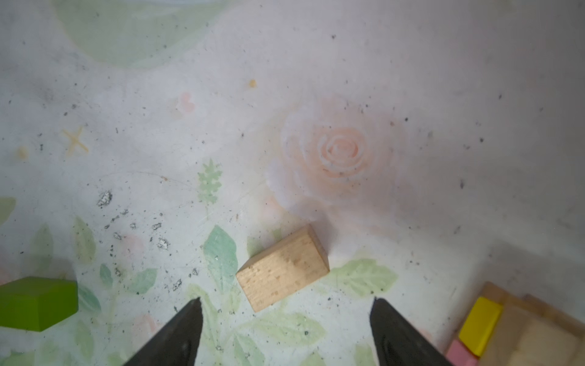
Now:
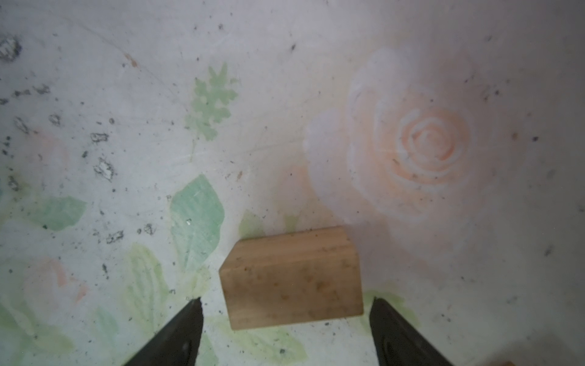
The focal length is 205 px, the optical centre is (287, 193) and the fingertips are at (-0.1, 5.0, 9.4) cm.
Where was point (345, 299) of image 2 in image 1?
[313, 265]
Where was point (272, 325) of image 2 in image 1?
[277, 300]
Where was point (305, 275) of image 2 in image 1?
[284, 258]
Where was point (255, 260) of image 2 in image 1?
[254, 261]
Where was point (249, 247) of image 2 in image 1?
[254, 258]
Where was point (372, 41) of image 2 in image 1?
[283, 112]
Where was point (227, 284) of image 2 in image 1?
[242, 282]
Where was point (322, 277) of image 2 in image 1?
[294, 256]
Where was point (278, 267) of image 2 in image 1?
[267, 259]
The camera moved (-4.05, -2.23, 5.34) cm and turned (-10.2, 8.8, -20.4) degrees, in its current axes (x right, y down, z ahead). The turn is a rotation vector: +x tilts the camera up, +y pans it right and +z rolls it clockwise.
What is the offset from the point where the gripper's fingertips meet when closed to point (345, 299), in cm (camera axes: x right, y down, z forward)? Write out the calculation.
In image 1: (313, 265)
Lens distortion: small
Corrected for the turn = (313, 265) rotated by (10.2, -8.8, 20.4) degrees = (262, 226)
Disparity in x = 262 - 345 = -83 px
Pixels from centre = 262 - 287 = -25 px
Depth = (focal length * move right - pixels from centre * move ahead) / disparity = (205 * (-4.05) - (-25) * 5.34) / (-83) = (-830.25 - (-133.5)) / (-83) = -696.75 / (-83) = 8.4 cm
Right of the camera ~ 2.4 cm
Down from the camera ~ 4.0 cm
From the fingertips = (right, down, depth) - fingertips = (2.4, 4.0, 8.4) - (-0.1, 5.0, 9.4) = (2.5, -1.0, -1.0) cm
Would closing now pinch that exact spot? maybe
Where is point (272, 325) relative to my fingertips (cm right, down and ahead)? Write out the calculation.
In image 1: (277, 300)
Lens distortion: small
Corrected for the turn = (277, 300) rotated by (10.2, -8.8, 20.4) degrees = (218, 245)
Disparity in y = 245 - 325 = -80 px
Pixels from centre = 245 - 193 = 52 px
Depth = (focal length * move down - pixels from centre * move ahead) / disparity = (205 * (-2.23) - 52 * 5.34) / (-80) = (-457.15 - 277.68) / (-80) = -734.83 / (-80) = 9.2 cm
Right of the camera ~ -0.6 cm
Down from the camera ~ 5.5 cm
From the fingertips = (right, down, depth) - fingertips = (-0.6, 5.5, 9.2) - (-0.1, 5.0, 9.4) = (-0.5, 0.5, -0.2) cm
Would closing now pinch that exact spot? yes
